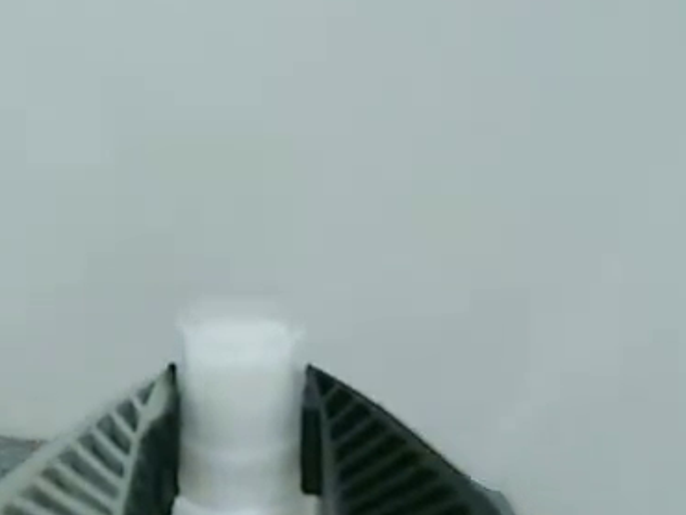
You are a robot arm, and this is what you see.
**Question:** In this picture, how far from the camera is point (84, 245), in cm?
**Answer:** 54.0 cm.

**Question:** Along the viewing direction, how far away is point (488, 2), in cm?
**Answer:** 61.5 cm.

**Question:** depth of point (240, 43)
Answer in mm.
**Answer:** 529 mm.

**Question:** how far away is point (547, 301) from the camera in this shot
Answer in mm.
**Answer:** 823 mm.

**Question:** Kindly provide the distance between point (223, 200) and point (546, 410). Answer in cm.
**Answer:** 47.9 cm.

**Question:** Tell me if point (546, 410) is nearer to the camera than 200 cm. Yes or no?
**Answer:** Yes.

